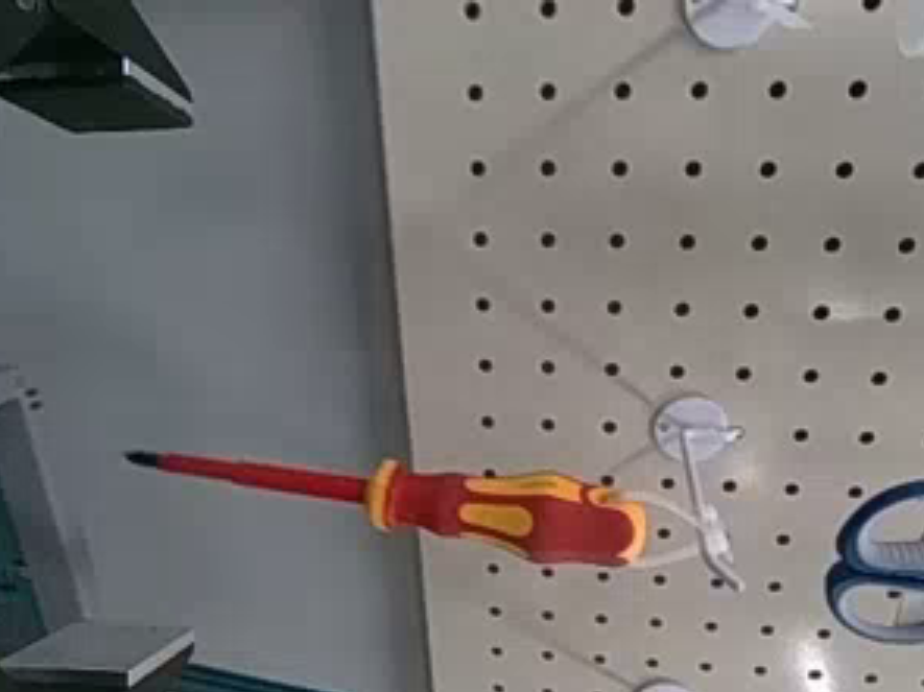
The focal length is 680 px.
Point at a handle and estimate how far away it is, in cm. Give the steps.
Pixel: (549, 518)
Edges: (366, 504), (647, 525)
Size in pixels = sqrt((647 - 366)**2 + (525 - 504)**2) = 282 px
Real size ~ 10.4 cm
Depth = focal length * real size / size in pixels = 680 * 10.4 / 282 = 25.1 cm
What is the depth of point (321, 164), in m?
0.31
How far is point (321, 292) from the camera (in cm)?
33.9
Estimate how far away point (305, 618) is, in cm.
43.2
